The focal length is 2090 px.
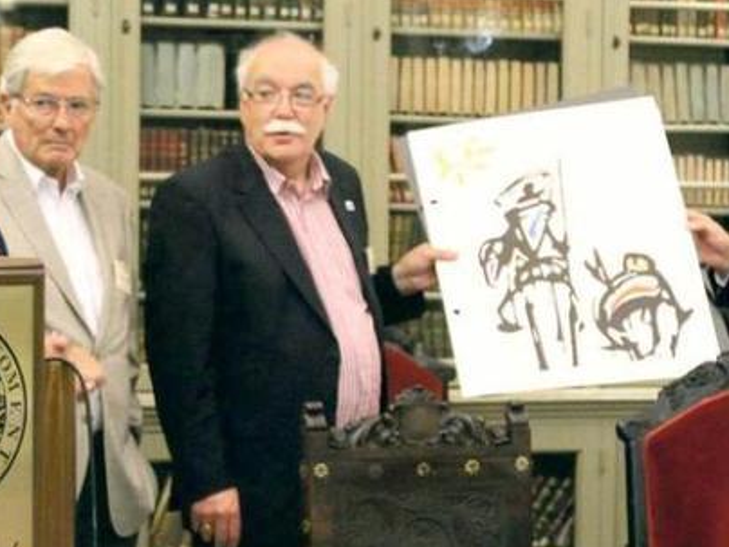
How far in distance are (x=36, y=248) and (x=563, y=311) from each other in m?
1.16

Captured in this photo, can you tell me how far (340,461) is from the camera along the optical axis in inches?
147

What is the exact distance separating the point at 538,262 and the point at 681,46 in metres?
1.69

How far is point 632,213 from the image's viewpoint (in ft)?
14.6

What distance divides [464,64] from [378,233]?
1.80ft

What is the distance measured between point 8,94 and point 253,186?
52 centimetres

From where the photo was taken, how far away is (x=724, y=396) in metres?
3.85

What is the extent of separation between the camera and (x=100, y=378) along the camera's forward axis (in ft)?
11.1

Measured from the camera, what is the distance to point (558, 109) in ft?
14.8

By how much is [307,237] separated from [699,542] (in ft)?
3.32

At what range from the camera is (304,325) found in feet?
13.6

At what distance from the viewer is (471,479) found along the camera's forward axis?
383 centimetres

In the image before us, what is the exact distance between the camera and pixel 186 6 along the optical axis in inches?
214

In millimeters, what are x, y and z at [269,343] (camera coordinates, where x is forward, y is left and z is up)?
(4121, 187, -139)

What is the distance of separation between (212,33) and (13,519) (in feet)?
10.7

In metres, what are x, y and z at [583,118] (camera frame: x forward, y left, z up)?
(4.51, -0.47, 0.33)

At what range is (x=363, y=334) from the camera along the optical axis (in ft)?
13.8

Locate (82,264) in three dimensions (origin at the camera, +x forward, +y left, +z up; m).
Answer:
(4.02, 0.54, 0.02)
